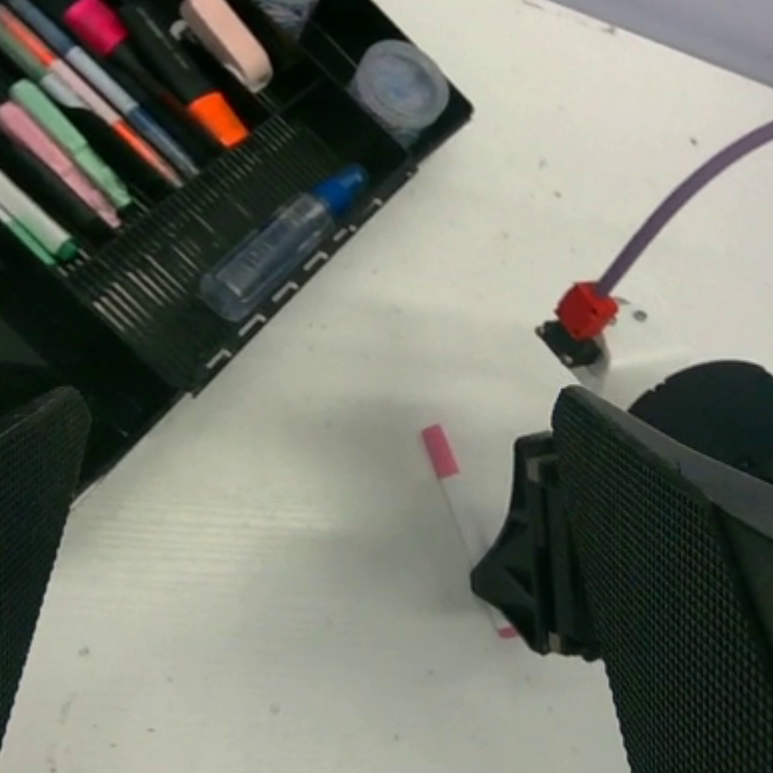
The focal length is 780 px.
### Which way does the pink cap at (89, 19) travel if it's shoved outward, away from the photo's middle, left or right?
left

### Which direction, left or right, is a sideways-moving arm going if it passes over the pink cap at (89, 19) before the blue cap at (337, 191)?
right

